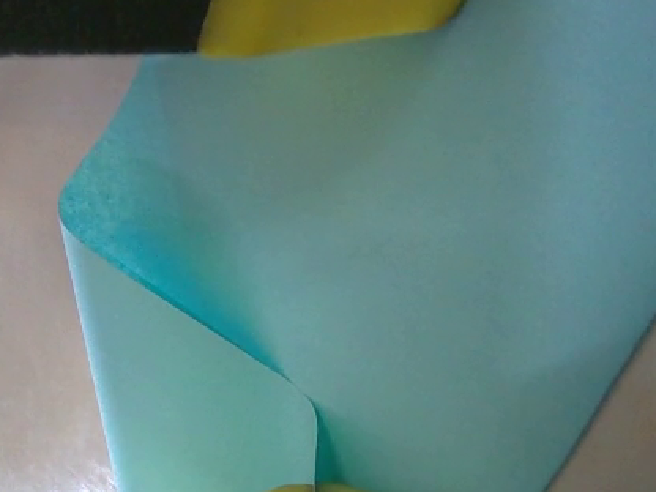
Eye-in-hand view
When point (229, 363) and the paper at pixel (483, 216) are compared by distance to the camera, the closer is the paper at pixel (483, 216).
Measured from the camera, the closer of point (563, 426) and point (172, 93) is point (563, 426).
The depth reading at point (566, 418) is 70 millimetres.
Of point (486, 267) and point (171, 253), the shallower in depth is point (486, 267).
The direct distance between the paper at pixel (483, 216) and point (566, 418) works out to 26 millimetres.
